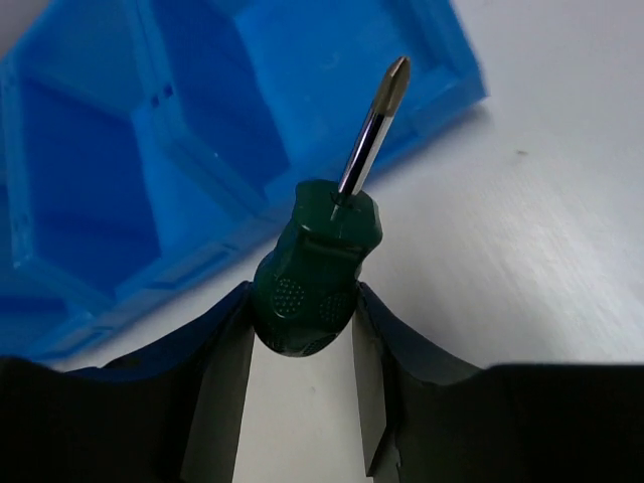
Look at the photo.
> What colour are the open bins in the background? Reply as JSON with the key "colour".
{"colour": "blue"}
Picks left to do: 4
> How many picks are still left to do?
There are 4 picks left to do.
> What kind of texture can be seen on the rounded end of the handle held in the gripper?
Patches of small raised dots
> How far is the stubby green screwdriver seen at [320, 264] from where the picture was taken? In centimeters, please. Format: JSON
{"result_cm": 11.4}
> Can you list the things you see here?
There is a screwdriver held between two dark gripper fingers, with open bins behind it on a pale surface.
